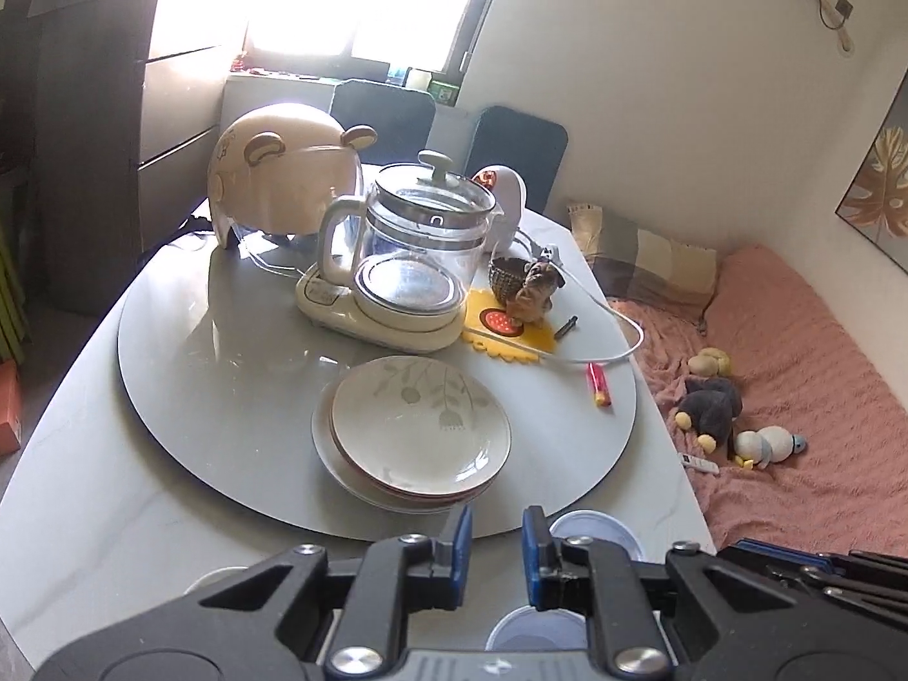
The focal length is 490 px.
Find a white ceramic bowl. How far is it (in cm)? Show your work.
Location: (412, 423)
Opposite edges: (339, 387), (500, 468)
Span in the image = √((500 − 339)² + (468 − 387)²) = 180 px
Actual span ≈ 18.5 cm
Distance from the camera = focal length × actual span / span in the image = 490 × 18.5 / 180 = 50.4 cm
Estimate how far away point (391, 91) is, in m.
1.32
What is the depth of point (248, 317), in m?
0.59
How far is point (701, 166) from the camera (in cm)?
175.8
